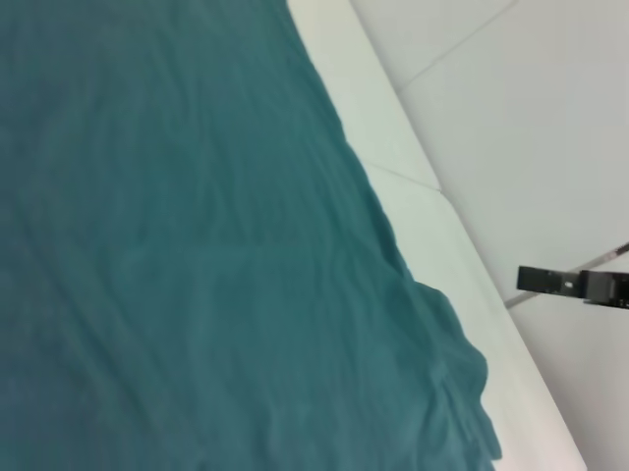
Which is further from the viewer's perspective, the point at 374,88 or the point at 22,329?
the point at 374,88

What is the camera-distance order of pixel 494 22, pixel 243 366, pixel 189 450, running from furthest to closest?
pixel 494 22 > pixel 243 366 > pixel 189 450

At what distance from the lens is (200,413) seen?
0.30m

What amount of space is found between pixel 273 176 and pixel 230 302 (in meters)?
0.15

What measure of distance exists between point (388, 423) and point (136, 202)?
237 millimetres

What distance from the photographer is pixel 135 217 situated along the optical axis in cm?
33.6

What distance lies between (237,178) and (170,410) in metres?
0.20

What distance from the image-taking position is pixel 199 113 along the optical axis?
448 mm

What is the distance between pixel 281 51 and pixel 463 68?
14.51 inches

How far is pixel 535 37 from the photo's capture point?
32.83 inches

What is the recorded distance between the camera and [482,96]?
87.8 cm

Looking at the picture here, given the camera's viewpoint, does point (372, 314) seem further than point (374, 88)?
No

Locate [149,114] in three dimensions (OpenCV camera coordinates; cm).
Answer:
(-10.4, -8.3, 39.8)

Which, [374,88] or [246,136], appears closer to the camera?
[246,136]

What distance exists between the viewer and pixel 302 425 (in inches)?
14.12

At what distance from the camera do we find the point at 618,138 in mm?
767

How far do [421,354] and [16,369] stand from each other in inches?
14.19

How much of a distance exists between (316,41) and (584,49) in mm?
352

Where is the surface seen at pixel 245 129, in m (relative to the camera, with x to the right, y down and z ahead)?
(-0.051, -0.090, 0.491)

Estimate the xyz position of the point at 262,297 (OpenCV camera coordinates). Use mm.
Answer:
(-29, 39, 392)

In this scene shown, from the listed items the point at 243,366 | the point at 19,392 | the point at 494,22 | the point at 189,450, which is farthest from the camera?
the point at 494,22

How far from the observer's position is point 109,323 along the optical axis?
0.28 m

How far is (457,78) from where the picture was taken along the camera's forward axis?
90.1 centimetres
